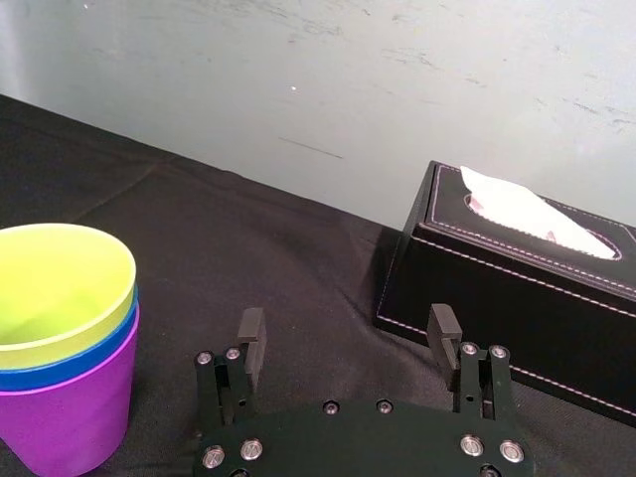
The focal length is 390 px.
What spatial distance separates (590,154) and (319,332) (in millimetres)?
515

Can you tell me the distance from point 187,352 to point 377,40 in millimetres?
515

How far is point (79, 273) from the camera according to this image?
16.8cm

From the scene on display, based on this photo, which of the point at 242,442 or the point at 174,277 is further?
the point at 174,277

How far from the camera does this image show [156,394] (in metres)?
0.216

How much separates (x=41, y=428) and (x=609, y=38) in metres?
0.663

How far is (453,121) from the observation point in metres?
0.590

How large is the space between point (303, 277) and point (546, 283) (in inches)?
6.88

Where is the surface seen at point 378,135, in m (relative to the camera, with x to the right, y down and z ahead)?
(0.091, -0.177, 0.634)

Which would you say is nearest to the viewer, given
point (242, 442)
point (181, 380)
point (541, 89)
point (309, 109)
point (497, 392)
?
point (242, 442)

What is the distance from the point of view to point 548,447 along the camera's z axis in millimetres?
242

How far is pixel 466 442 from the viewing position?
11.3 centimetres

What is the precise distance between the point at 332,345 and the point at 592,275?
0.560 feet

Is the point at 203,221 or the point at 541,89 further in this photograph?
the point at 541,89

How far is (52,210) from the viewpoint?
324 mm

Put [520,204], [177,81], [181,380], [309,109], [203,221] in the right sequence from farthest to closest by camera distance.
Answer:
[177,81], [309,109], [203,221], [520,204], [181,380]

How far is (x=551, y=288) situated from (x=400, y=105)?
1.431 ft

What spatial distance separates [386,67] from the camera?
580 millimetres

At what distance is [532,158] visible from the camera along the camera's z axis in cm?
58.3

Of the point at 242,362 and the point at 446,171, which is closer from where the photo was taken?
the point at 242,362

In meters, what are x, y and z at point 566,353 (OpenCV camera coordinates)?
(0.163, 0.072, 0.258)

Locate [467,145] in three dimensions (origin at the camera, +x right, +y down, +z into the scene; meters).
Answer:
(0.225, -0.153, 0.601)

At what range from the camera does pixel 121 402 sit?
16.8 centimetres
